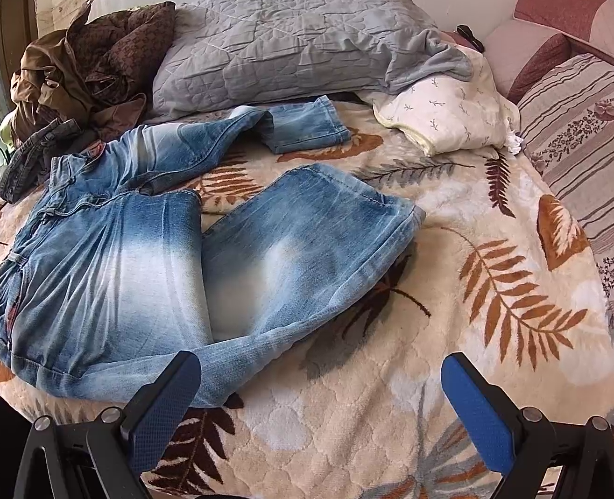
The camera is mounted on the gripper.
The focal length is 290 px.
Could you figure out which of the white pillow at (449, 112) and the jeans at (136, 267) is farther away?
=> the white pillow
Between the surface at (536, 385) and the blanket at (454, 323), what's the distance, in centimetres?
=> 9.6 centimetres
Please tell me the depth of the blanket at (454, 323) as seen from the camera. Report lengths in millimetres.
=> 203 millimetres
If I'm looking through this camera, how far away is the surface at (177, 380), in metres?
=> 0.088 metres
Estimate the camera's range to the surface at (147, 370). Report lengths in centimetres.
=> 14.1 centimetres
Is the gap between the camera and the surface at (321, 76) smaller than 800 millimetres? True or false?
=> true
